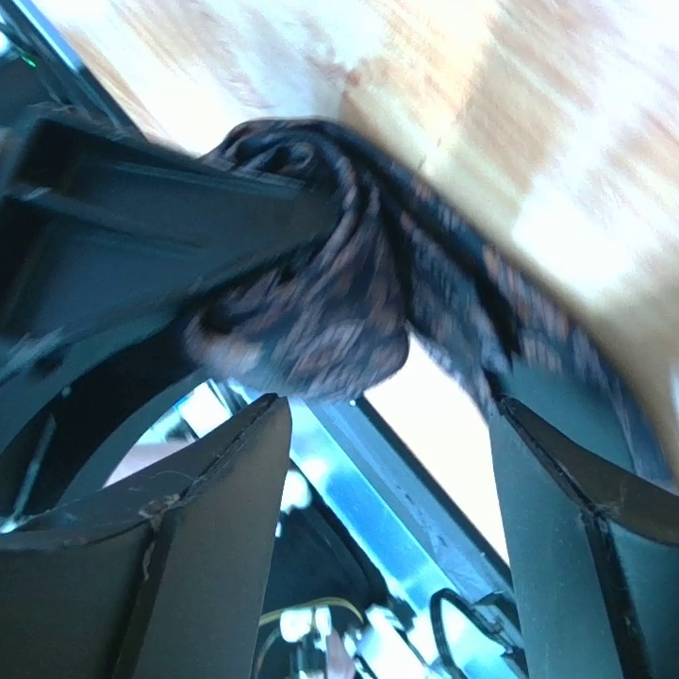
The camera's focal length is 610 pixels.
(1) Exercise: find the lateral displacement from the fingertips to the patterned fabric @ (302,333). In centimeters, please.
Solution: 2.1 cm to the left
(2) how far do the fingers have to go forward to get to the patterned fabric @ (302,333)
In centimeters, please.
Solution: around 1.5 cm
